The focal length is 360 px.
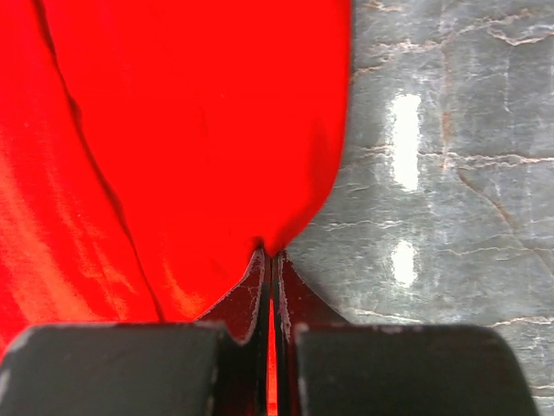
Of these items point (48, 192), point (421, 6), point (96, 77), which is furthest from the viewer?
point (48, 192)

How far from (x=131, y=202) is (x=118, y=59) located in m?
0.06

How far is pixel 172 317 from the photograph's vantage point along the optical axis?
17.0 centimetres

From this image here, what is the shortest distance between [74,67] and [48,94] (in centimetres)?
1.8

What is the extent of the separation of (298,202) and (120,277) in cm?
9.5

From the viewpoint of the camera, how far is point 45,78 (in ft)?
0.48

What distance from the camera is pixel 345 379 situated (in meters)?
0.03

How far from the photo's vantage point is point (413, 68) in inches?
4.73

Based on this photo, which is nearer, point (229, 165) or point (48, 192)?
point (229, 165)

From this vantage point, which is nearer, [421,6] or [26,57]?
[421,6]

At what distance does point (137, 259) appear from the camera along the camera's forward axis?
165 mm

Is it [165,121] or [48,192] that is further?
[48,192]

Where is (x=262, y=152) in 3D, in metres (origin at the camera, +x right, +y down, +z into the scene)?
(-0.006, -0.021, 0.137)

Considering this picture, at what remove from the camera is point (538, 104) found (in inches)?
4.61

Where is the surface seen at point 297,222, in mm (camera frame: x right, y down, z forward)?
(8, 6, 144)

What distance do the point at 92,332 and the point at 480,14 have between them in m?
0.13

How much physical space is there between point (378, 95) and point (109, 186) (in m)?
0.12

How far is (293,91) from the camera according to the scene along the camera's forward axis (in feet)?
0.42

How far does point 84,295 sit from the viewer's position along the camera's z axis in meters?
0.18

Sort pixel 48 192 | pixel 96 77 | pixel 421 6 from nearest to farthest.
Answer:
pixel 421 6
pixel 96 77
pixel 48 192

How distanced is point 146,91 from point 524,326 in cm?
17.9

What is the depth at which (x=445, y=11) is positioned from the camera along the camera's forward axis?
4.44 inches

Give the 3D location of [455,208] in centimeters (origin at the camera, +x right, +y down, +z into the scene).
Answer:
(6.7, 0.0, 13.3)
